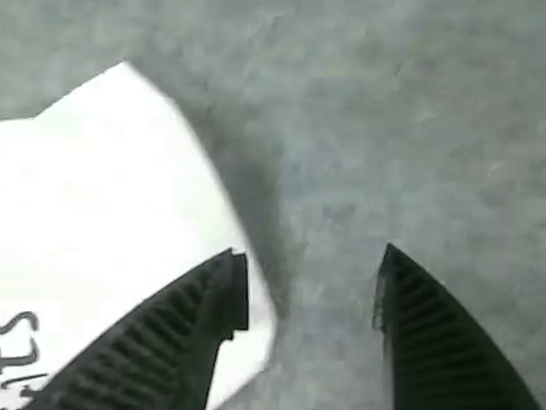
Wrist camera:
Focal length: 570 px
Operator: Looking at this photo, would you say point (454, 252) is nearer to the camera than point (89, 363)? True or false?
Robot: false
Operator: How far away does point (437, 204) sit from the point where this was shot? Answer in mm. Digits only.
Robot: 169
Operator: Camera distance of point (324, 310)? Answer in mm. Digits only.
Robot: 180
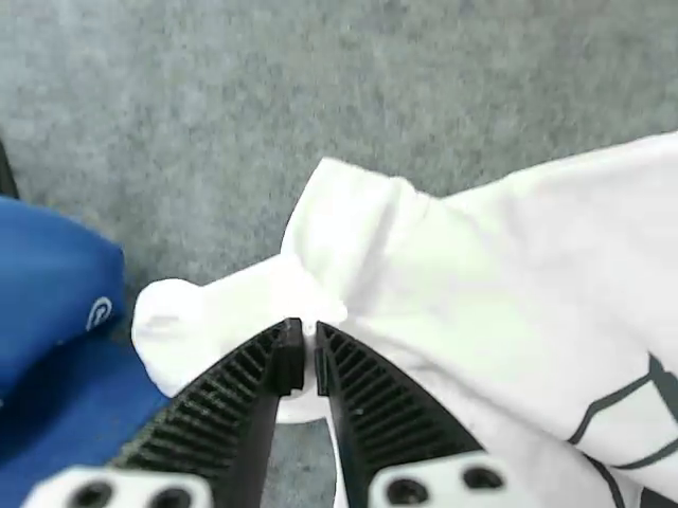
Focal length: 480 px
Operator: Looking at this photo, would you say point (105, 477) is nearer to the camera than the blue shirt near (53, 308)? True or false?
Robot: true
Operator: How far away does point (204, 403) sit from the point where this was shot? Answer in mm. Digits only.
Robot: 95
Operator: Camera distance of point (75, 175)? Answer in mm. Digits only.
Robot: 200
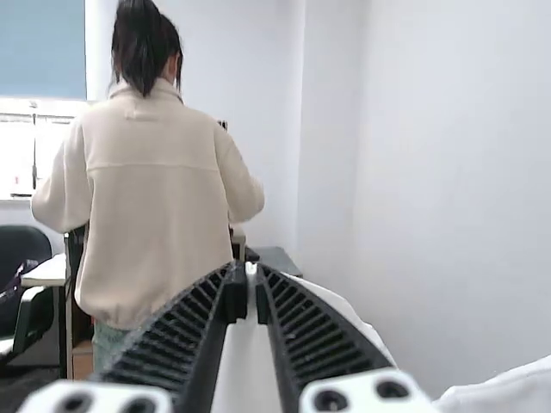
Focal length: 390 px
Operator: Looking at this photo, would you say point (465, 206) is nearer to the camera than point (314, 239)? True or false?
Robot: true
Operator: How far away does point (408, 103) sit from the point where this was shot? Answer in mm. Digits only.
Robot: 1363
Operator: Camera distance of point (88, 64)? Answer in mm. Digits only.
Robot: 1971
